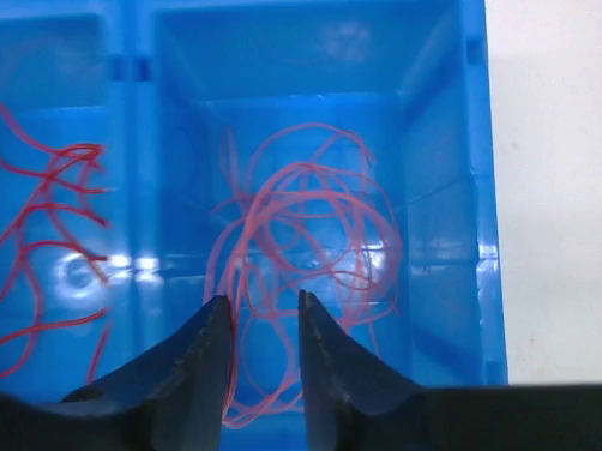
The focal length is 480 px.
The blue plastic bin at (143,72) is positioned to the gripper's left.
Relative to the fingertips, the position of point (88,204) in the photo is higher.
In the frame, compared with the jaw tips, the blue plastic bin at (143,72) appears higher.
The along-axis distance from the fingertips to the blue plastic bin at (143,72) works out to 10.5 centimetres.
